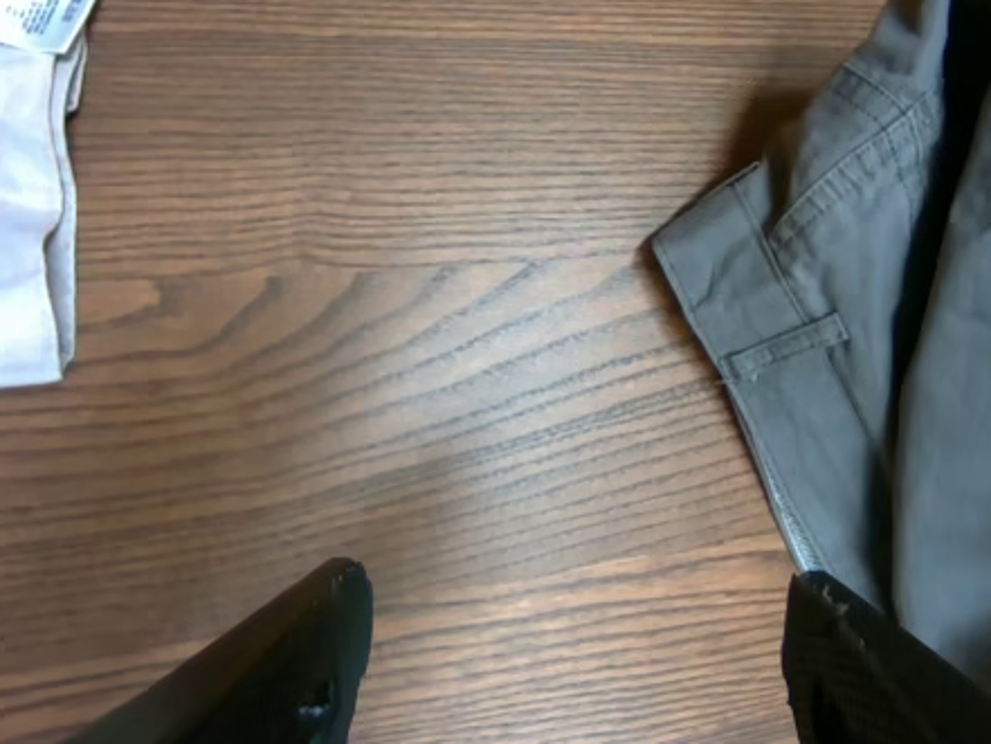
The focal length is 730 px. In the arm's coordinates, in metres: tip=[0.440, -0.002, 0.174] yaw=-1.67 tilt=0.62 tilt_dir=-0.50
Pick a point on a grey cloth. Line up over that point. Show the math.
Grey cloth: pixel (987, 279)
Where the gripper would land: (444, 484)
Error right in the picture ≈ 0.165 m
Error up in the picture ≈ 0.072 m
Picture right, in the arm's axes = (cos(yaw), sin(yaw)) = (cos(-1.67), sin(-1.67)) = (-0.099, -0.995)
Picture up, in the arm's axes = (-sin(yaw), cos(yaw)) = (0.995, -0.099)
Move = error right × picture right + error up × picture up = 0.165 × (-0.099, -0.995) + 0.072 × (0.995, -0.099) = (0.055, -0.171) m
Goal = tip + move = (0.440, -0.002) + (0.055, -0.171) = (0.495, -0.173) m
Length of the move = √(0.055² + (-0.171)²) = 0.180 m
Already lined up (within 0.02 m)? 0.180 ≥ 0.02, so no
